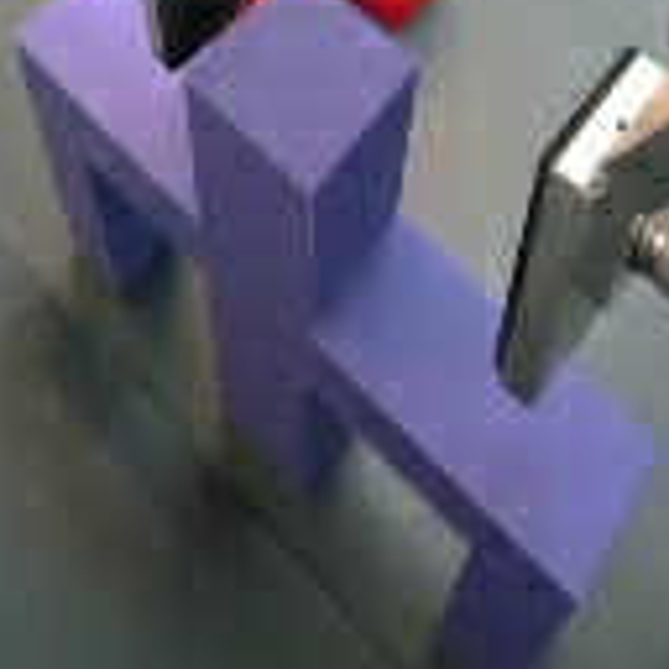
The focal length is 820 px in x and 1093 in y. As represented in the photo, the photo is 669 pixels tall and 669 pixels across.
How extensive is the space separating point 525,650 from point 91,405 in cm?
11.1

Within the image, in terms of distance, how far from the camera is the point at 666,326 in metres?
0.246

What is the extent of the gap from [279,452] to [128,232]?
65 mm

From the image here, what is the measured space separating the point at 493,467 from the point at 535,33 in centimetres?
17.3

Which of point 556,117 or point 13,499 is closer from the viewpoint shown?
point 13,499

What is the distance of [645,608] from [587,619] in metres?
0.016

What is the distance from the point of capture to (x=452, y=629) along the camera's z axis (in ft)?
0.634

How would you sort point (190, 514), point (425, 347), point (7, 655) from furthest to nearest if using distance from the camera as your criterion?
point (190, 514)
point (425, 347)
point (7, 655)

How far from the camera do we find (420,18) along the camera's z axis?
291mm

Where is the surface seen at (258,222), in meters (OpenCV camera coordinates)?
(-0.014, -0.016, 0.152)

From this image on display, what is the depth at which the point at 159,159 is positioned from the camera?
177mm

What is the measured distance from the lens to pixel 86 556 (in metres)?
0.163

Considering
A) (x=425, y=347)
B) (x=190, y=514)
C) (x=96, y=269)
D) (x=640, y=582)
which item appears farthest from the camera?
(x=96, y=269)

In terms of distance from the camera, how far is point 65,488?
0.174 metres

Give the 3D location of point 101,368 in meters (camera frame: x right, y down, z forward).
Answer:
(-0.062, 0.007, 0.217)

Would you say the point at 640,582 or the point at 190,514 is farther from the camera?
the point at 640,582

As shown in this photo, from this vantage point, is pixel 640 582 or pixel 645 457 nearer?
pixel 645 457

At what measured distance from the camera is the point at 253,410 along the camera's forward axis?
8.25 inches

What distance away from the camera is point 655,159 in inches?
3.93

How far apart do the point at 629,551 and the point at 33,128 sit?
8.13 inches

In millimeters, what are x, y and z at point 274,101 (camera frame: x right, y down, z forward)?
(-10, -30, 141)

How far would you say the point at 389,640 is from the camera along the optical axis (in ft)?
0.680

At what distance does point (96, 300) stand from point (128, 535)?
0.083 meters
